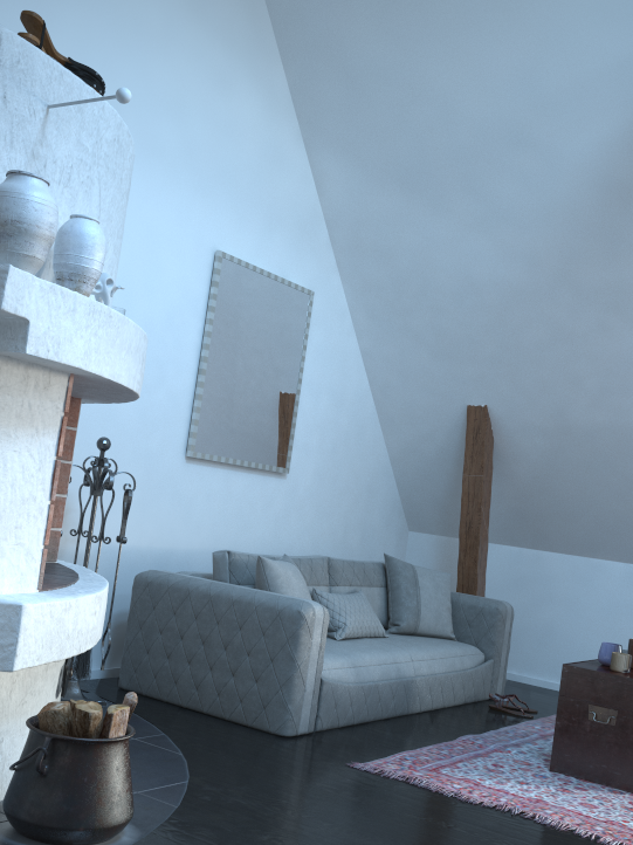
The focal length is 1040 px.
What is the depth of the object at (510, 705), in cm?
610.2
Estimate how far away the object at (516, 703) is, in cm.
625.1
